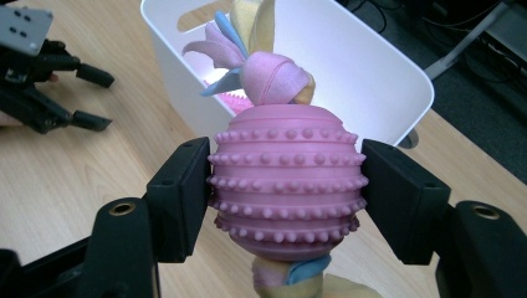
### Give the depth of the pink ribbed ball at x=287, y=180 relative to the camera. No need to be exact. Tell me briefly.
Estimated at 8 cm.

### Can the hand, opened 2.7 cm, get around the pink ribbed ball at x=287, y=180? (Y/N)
N.

